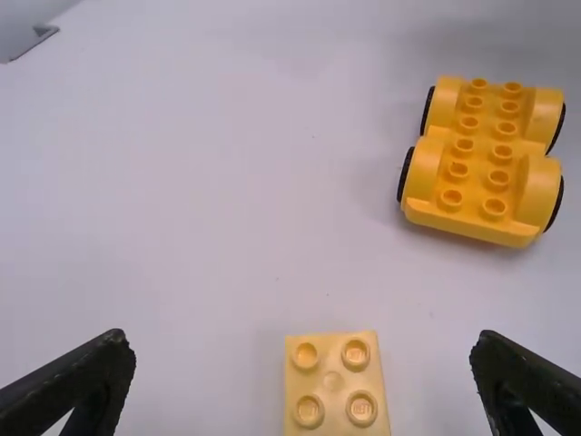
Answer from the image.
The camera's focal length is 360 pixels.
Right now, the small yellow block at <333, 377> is 1.6 cm from the gripper tips.
